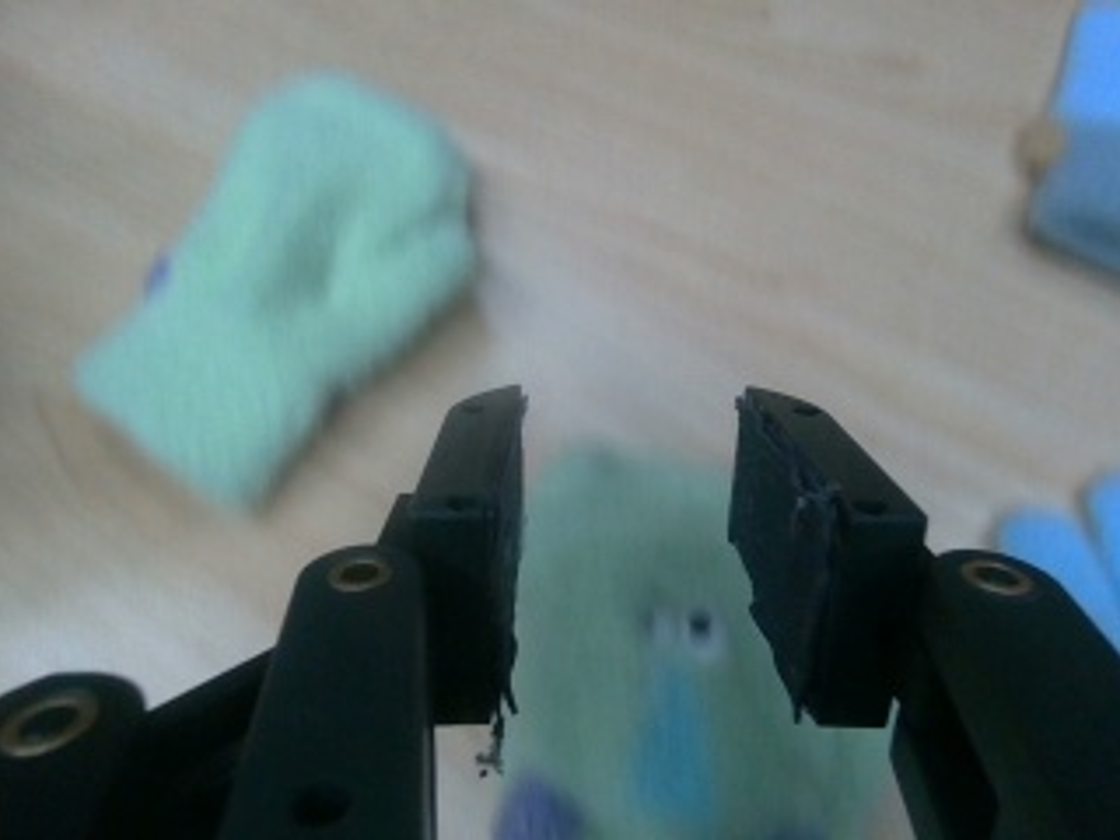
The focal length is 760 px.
[INFO] the pale green mitten at pixel <323, 253> camera depth (metres): 0.185
[INFO] the pale green mitten at pixel <323, 253> span (metres): 0.108
